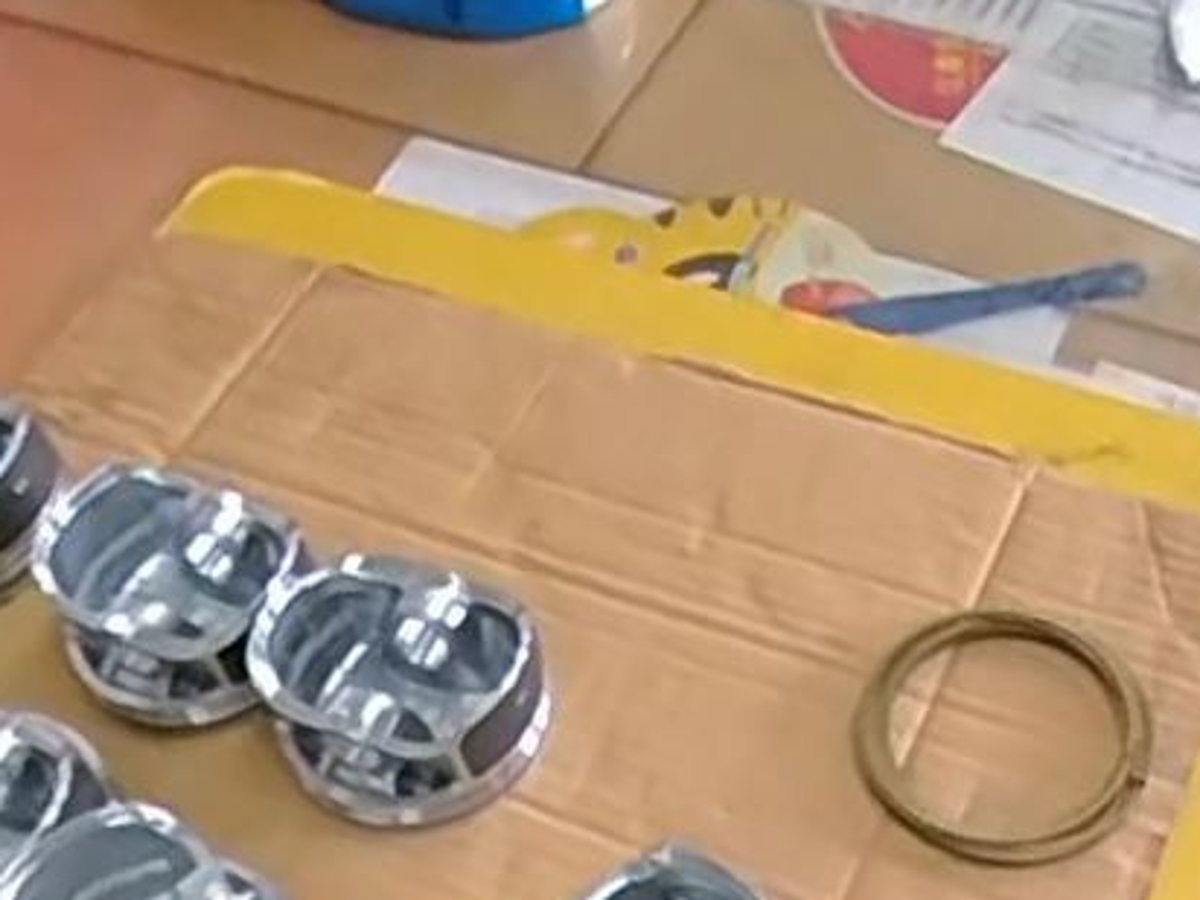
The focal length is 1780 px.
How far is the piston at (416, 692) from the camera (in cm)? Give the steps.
Endpoints: (249, 679), (548, 679)
Real size ≈ 9.5 cm
Apparent size = 548 - 249 = 299 px
Distance = focal length × real size / apparent size = 1780 × 9.5 / 299 = 56.6 cm
